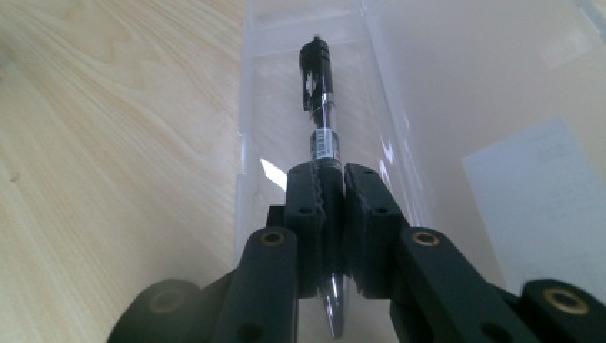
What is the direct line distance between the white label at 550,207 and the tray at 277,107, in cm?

13.2 cm

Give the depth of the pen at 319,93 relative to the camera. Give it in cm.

14.1 cm

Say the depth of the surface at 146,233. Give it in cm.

15.2 cm

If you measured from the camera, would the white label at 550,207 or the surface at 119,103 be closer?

the white label at 550,207

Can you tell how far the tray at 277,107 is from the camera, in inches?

7.0 in

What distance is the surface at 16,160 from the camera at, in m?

0.185 m

